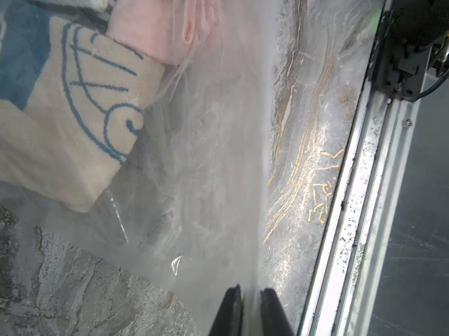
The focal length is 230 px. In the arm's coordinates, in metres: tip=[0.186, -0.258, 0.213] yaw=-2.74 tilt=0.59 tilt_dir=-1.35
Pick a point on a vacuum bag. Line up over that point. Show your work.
Vacuum bag: pixel (213, 192)
Where the gripper would land: (234, 232)
Error right in the image ≈ -0.028 m
Error up in the image ≈ 0.050 m
Image right, in the arm's axes = (cos(yaw), sin(yaw)) = (cos(-2.74), sin(-2.74)) = (-0.920, -0.391)
Image up, in the arm's axes = (-sin(yaw), cos(yaw)) = (0.391, -0.920)
Move = error right · image right + error up · image up = -0.028 · (-0.920, -0.391) + 0.050 · (0.391, -0.920) = (0.045, -0.035) m
Goal = tip + move = (0.186, -0.258) + (0.045, -0.035) = (0.231, -0.293) m
Length of the move = √(0.045² + (-0.035)²) = 0.057 m
Lined up before moving (within 0.02 m)? 0.057 ≥ 0.02, so no
